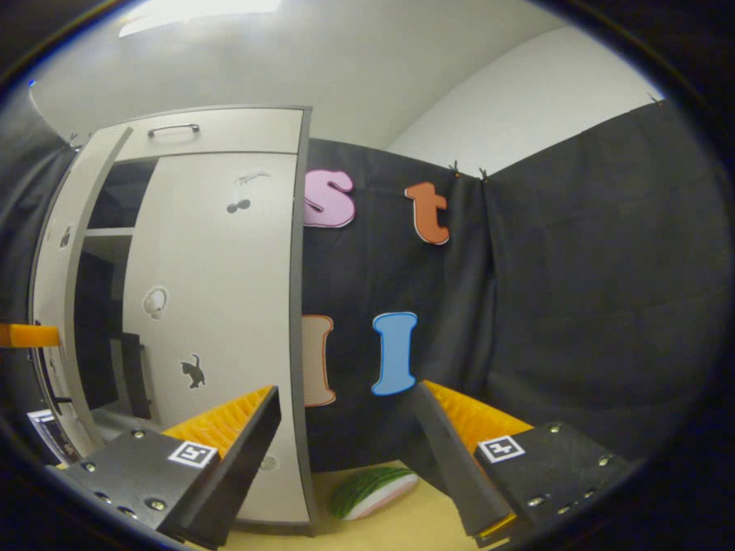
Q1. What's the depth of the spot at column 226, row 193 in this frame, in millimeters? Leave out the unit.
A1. 337

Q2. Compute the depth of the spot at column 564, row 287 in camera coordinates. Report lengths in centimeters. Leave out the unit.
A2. 67

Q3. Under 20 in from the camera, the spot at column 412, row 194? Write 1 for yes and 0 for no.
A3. 0

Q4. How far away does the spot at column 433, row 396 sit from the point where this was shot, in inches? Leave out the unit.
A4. 5

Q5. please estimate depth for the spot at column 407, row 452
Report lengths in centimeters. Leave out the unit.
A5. 76

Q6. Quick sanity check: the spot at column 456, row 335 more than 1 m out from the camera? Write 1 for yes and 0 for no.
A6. 0

